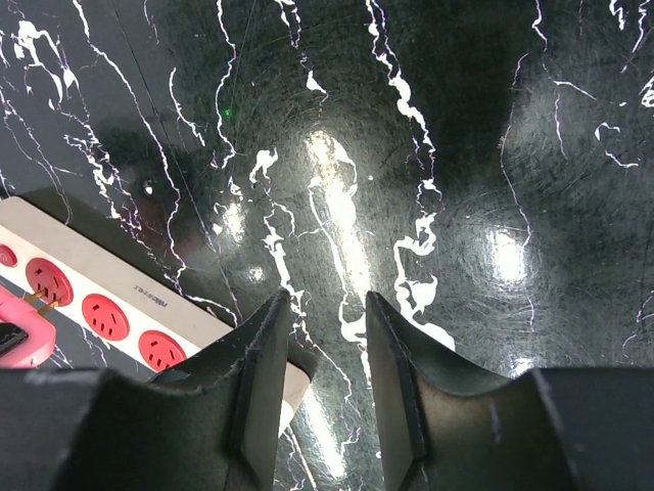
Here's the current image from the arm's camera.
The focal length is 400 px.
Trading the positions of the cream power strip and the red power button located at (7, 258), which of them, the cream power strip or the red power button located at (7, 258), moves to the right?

the red power button

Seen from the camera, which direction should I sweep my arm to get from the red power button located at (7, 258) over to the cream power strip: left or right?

right

